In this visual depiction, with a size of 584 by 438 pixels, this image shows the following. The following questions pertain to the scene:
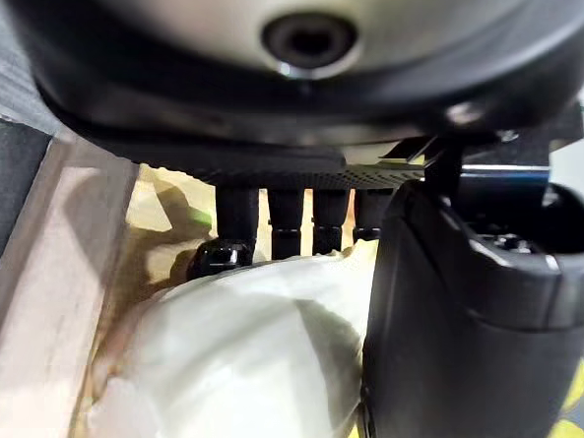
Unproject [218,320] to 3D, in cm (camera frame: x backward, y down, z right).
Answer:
(-8.5, 3.0, -2.1)

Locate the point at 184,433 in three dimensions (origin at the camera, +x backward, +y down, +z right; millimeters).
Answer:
(-67, 51, -25)

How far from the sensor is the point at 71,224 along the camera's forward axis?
111 mm

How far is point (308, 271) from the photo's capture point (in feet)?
0.346

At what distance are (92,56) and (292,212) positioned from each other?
0.102 m

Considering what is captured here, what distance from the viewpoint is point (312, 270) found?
10.6 centimetres

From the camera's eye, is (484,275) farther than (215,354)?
No

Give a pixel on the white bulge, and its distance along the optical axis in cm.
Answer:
(247, 350), 8.0 cm

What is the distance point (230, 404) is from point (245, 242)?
0.213 feet

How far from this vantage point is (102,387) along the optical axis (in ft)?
0.297

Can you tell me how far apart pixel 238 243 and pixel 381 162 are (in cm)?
7.3

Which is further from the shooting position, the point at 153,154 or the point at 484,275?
the point at 153,154

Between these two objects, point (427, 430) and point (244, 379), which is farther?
point (244, 379)

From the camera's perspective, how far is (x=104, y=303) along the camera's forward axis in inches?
4.05

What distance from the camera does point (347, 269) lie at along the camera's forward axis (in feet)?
0.376

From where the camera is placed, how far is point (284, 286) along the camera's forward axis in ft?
0.322

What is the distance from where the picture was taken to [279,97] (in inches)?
1.81

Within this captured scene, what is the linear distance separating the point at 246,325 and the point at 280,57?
6.9 cm
